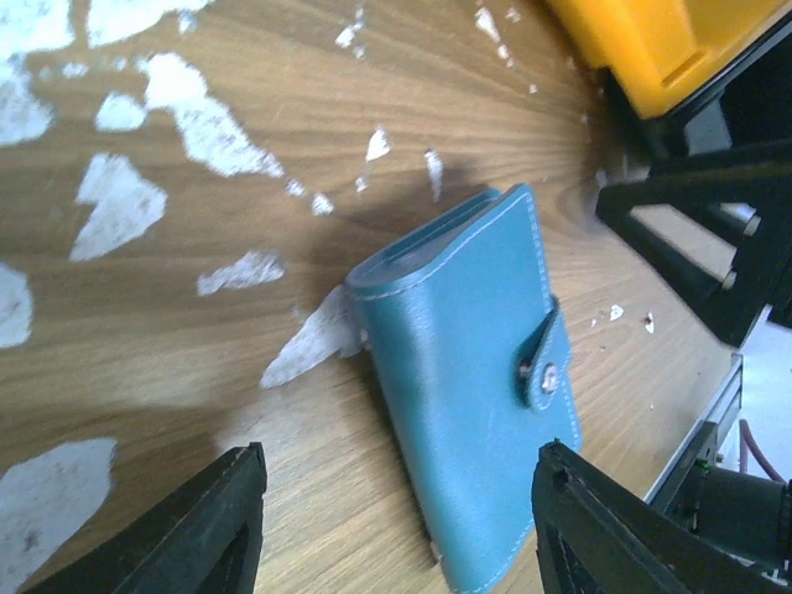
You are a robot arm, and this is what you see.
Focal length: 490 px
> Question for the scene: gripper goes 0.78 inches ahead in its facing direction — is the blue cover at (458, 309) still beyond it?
yes
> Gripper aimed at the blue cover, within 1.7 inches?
yes
